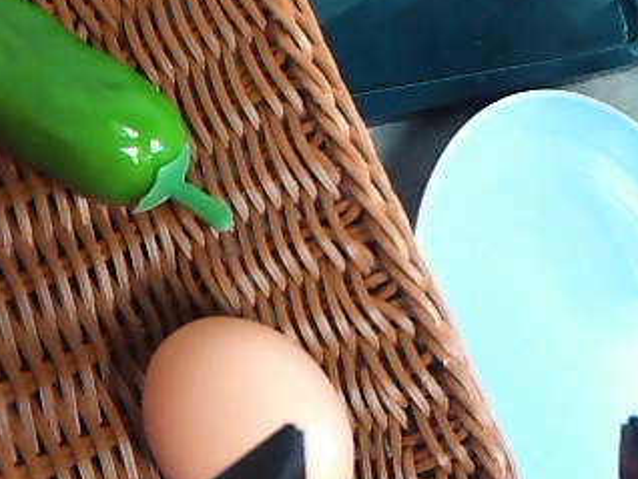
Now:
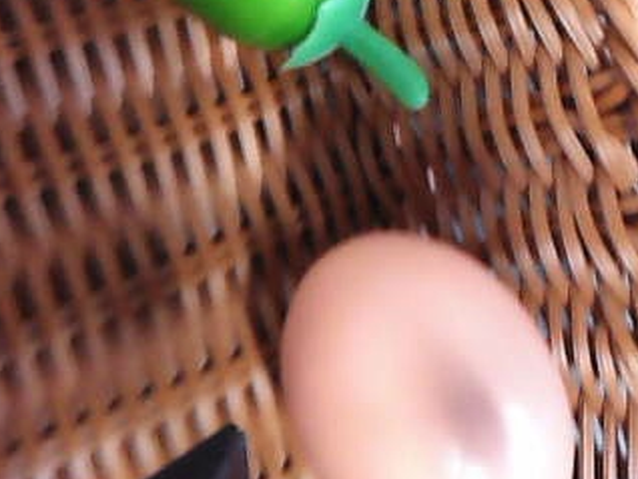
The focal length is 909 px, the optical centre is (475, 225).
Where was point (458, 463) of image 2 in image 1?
hidden
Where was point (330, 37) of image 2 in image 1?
[164, 190]
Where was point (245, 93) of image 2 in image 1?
[98, 242]
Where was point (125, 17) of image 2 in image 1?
[12, 195]
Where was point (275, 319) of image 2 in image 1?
[131, 396]
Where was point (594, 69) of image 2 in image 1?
[338, 199]
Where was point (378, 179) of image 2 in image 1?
[198, 294]
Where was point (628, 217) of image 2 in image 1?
[371, 290]
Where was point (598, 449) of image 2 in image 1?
[373, 458]
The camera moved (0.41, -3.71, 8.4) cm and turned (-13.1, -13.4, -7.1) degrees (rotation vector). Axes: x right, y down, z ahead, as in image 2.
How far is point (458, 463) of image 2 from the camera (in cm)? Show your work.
Match in image 1: hidden, so can't triangulate
Depth by eye ~ 14.0 cm
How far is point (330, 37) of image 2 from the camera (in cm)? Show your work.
Match in image 1: (164, 190)
Lens distortion: small
With the camera's turn undone = (164, 190) rotated by (13.1, 13.4, 7.1) degrees = (400, -42)
Shift in y = -42 - 37 = -79 px
Pixels from centre = -42 - 225 = -267 px
Depth = (focal length * move down - pixels from centre * move ahead) / shift = (909 * (-3.71) - (-267) * 8.4) / (-79) = (-3372.39 - (-2242.8)) / (-79) = -1129.59 / (-79) = 14.3 cm
